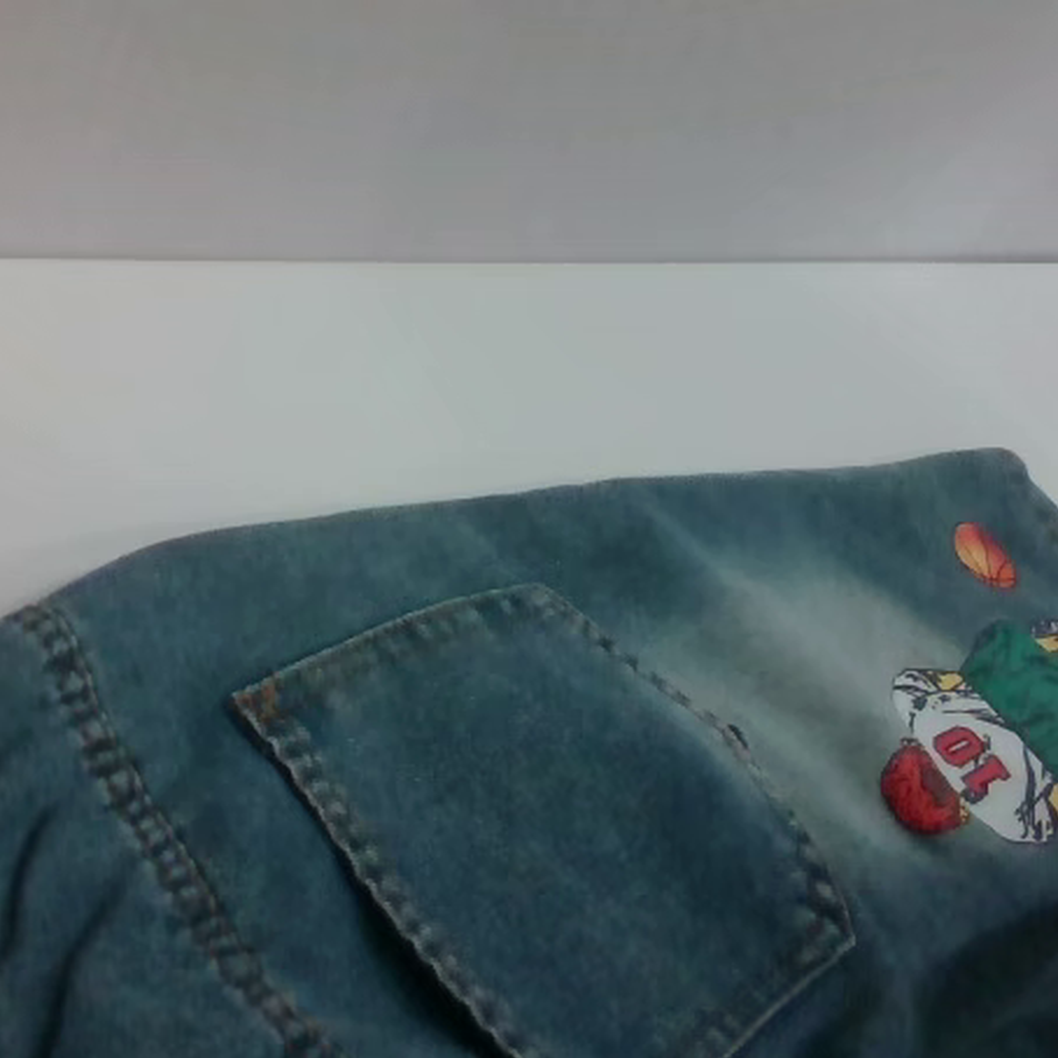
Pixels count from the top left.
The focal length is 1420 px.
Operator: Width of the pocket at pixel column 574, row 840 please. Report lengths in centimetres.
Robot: 12 centimetres
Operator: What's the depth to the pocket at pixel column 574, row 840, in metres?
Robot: 0.33 metres
